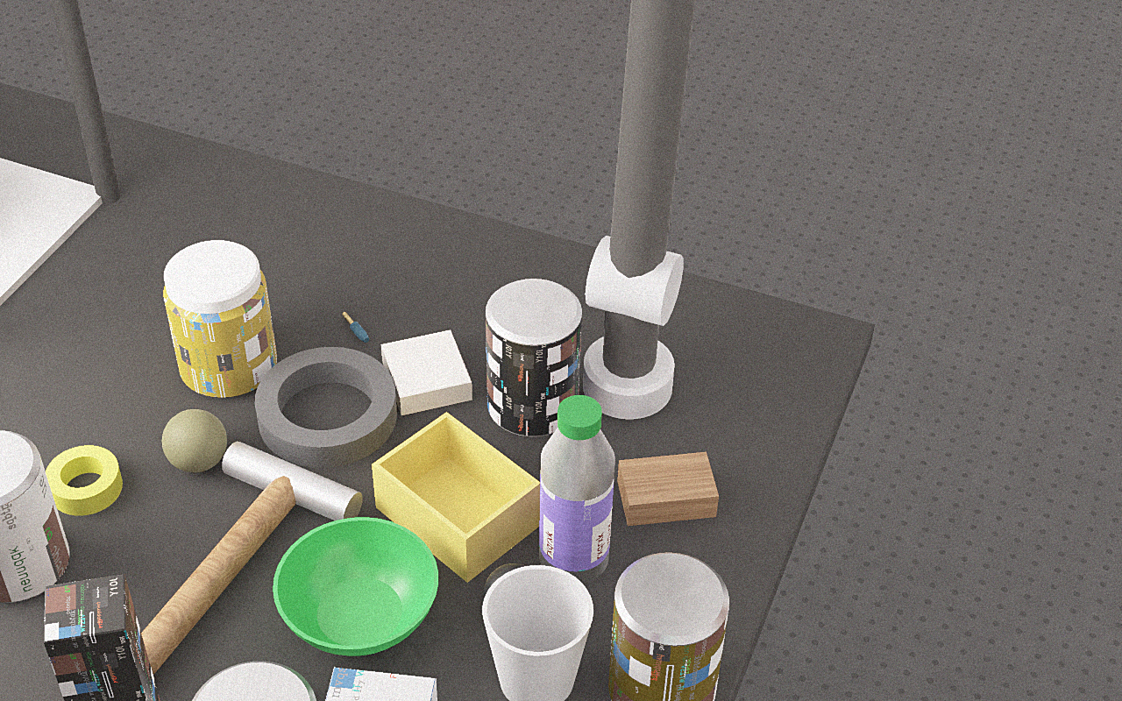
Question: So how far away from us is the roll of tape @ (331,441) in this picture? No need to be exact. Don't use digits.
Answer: Four feet

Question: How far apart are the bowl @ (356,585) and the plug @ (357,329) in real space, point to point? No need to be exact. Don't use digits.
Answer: One foot

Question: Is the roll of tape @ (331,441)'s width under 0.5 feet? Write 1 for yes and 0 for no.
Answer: 1

